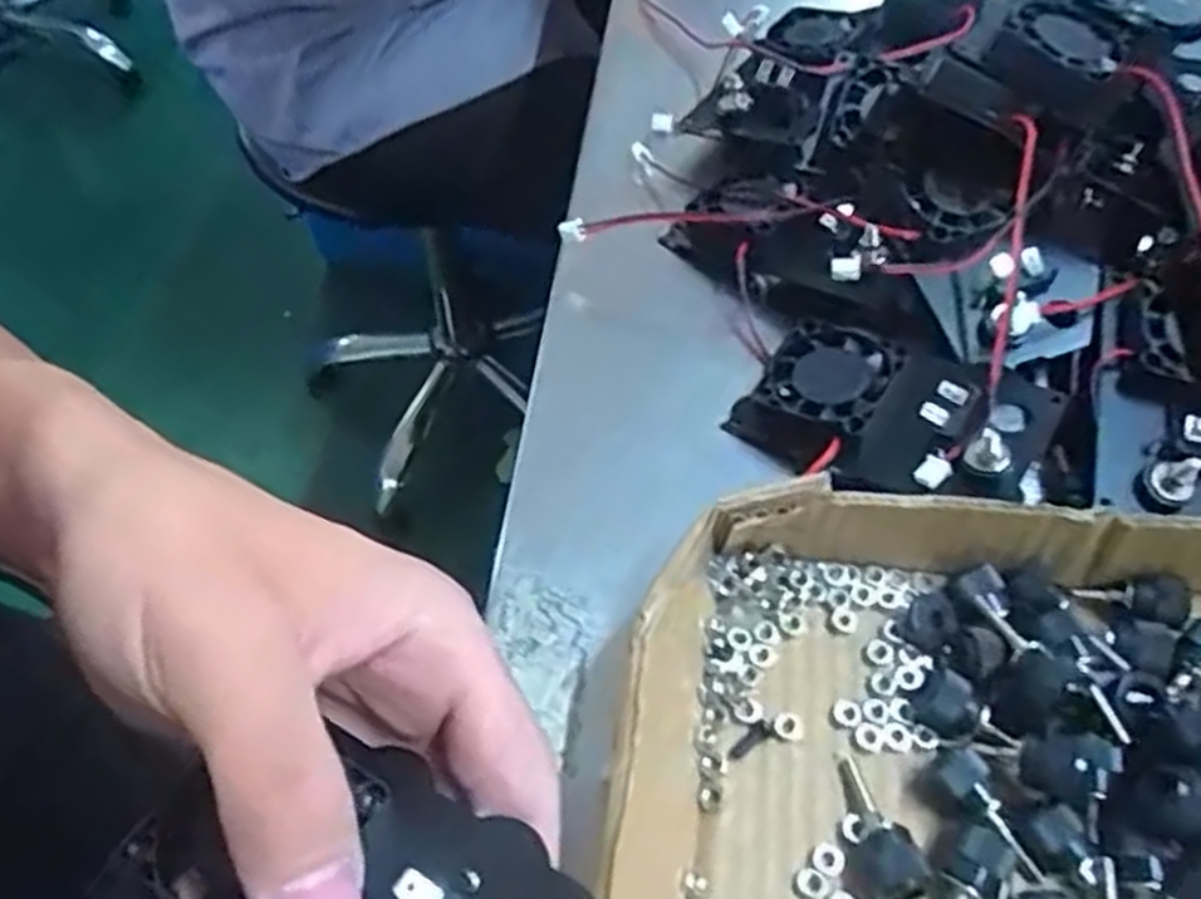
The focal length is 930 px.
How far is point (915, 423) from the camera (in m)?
0.28
